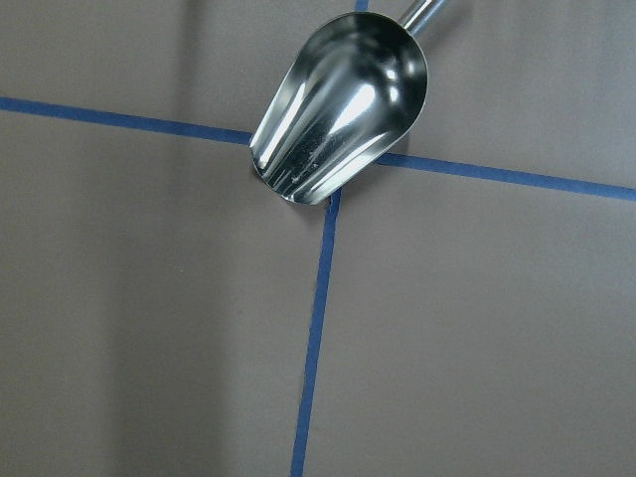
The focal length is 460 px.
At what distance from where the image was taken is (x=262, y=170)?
36.1 cm

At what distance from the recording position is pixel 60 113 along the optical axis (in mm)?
358

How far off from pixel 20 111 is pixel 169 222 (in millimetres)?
143

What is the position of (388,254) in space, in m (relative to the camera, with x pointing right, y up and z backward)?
(0.056, -0.015, -0.376)

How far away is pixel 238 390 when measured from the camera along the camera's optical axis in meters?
0.373

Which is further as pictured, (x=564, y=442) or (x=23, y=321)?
(x=564, y=442)

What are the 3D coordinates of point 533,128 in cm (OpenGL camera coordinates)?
(17.7, 9.0, -38.0)

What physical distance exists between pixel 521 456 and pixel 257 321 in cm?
25.1

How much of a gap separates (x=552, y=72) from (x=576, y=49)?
2.9 cm

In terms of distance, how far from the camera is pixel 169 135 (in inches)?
14.32

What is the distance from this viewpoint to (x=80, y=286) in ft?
1.192

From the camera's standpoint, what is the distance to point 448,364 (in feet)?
1.254

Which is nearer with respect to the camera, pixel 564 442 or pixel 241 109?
pixel 241 109

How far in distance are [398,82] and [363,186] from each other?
0.273ft

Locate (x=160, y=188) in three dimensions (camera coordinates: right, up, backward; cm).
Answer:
(-12.6, 3.9, -36.5)

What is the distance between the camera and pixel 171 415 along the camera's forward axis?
0.370m

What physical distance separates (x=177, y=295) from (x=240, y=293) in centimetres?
5.0

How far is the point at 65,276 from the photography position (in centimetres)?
36.2

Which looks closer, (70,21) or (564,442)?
(70,21)

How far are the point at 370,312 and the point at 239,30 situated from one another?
0.818 feet

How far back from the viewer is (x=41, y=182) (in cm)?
35.9
